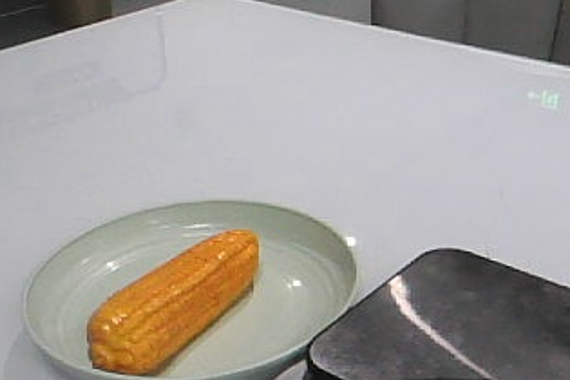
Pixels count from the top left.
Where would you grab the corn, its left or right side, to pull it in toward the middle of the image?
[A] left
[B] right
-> B
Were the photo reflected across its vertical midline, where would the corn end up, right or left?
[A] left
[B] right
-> B
